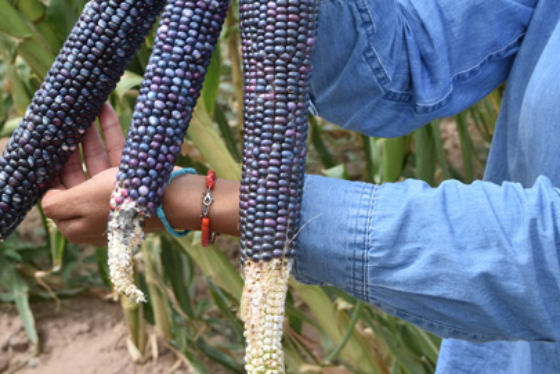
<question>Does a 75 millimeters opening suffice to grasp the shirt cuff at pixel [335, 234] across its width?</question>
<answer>yes</answer>
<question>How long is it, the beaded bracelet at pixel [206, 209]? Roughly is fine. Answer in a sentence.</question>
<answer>In real life, the beaded bracelet at pixel [206, 209] is about 57 millimeters long.</answer>
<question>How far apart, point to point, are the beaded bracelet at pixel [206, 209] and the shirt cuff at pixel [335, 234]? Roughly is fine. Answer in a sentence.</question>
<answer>distance from the beaded bracelet at pixel [206, 209] to the shirt cuff at pixel [335, 234] is roughly 100 millimeters</answer>
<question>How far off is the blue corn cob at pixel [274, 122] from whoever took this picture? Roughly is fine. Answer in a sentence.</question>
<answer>Relative to the camera, the blue corn cob at pixel [274, 122] sits at a depth of 1072 millimeters.</answer>
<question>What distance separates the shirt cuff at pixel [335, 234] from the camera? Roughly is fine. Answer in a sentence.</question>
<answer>The camera sees the shirt cuff at pixel [335, 234] at a depth of 1134 millimeters.</answer>
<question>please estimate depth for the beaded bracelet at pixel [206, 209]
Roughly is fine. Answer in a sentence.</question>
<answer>Along the camera's viewing axis, the beaded bracelet at pixel [206, 209] is 1132 millimeters out.</answer>
